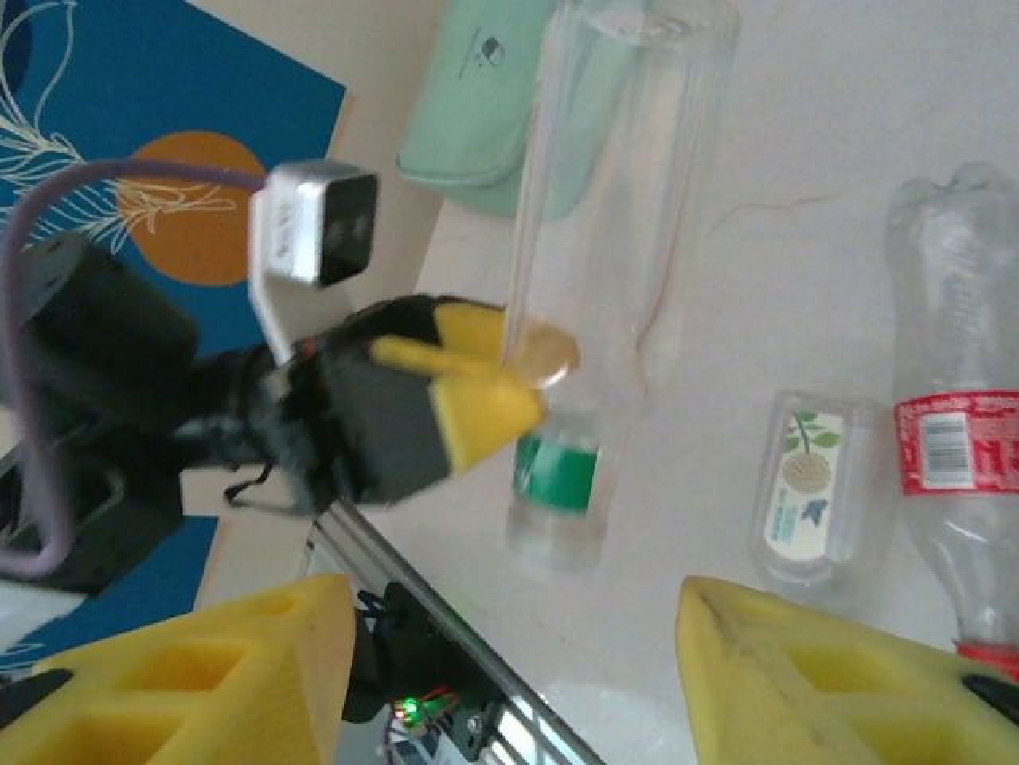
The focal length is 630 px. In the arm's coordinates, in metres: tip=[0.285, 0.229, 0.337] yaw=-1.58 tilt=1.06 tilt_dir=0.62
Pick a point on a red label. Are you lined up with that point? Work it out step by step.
Red label: at (957, 437)
Going straight down, the gripper lands at: (969, 594)
Error right in the image ≈ 0.011 m
Error up in the image ≈ 0.066 m
Image right, in the arm's axes = (cos(yaw), sin(yaw)) = (cos(-1.58), sin(-1.58)) = (-0.009, -1.000)
Image up, in the arm's axes = (-sin(yaw), cos(yaw)) = (1.000, -0.009)
Move = error right * image right + error up * image up = 0.011 * (-0.009, -1.000) + 0.066 * (1.000, -0.009) = (0.066, -0.012) m
Target = tip + move = (0.285, 0.229) + (0.066, -0.012) = (0.351, 0.217) m
Length of the move = sqrt(0.066^2 + (-0.012)^2) = 0.067 m
Lined up (within 0.02 m)? 0.067 >= 0.02, so no
